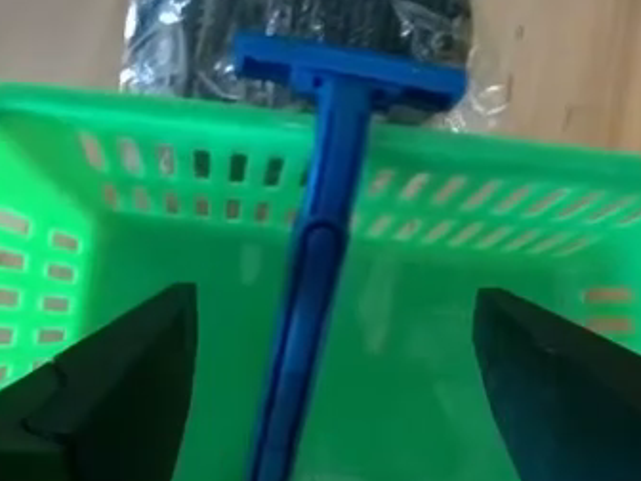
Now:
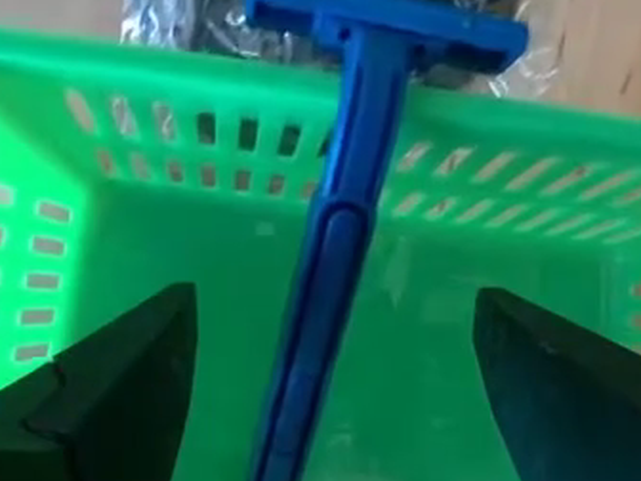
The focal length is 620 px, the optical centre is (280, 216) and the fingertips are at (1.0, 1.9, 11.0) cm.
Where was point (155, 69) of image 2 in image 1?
[157, 114]
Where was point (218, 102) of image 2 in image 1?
[212, 140]
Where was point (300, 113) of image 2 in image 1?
[282, 148]
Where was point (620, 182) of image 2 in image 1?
[559, 200]
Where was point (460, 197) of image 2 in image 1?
[423, 218]
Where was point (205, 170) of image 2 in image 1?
[199, 201]
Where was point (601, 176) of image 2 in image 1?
[542, 196]
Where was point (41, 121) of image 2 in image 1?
[58, 161]
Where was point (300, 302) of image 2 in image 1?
[287, 312]
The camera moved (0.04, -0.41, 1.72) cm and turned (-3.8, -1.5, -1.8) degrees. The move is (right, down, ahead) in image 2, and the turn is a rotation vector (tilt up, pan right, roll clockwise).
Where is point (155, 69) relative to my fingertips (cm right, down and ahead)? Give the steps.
Same point in image 1: (157, 114)
Lens distortion: small
With the camera's turn undone = (157, 114) rotated by (3.8, 1.5, 1.8) degrees = (176, 68)
Disparity in x = 176 - 155 = 21 px
Pixels from centre = 176 - 280 = -104 px
Depth = (focal length × move right - pixels from centre × move ahead) / disparity = (620 × 0.04 - (-104) × 1.72) / 21 = (24.8 - (-178.88)) / 21 = 203.68 / 21 = 9.7 cm
Right of the camera = (x - centre x) × depth / focal length = (155 - 280) × 9.7 / 620 = -2.0 cm
Down from the camera = (y - centre y) × depth / focal length = (69 - 216) × 9.7 / 620 = -2.3 cm
From the fingertips = (right, down, depth) - fingertips = (-2.0, -2.3, 9.7) - (1.0, 1.9, 11.0) = (-3.0, -4.2, -1.3) cm
Is that point where the fingertips would close? no
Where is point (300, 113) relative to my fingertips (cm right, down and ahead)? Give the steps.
Same point in image 1: (282, 148)
Lens distortion: small
With the camera's turn undone = (282, 148) rotated by (3.8, 1.5, 1.8) degrees = (301, 106)
Disparity in y = 106 - 113 = -7 px, too small to triangulate
Depth by eye ≈ 9.6 cm
Right of the camera = (x - centre x) × depth / focal length = (300 - 280) × 9.6 / 620 = 0.3 cm
Down from the camera = (y - centre y) × depth / focal length = (113 - 216) × 9.6 / 620 = -1.6 cm
From the fingertips = (right, down, depth) - fingertips = (0.3, -1.6, 9.6) - (1.0, 1.9, 11.0) = (-0.7, -3.5, -1.4) cm
Is that point where the fingertips would close? no
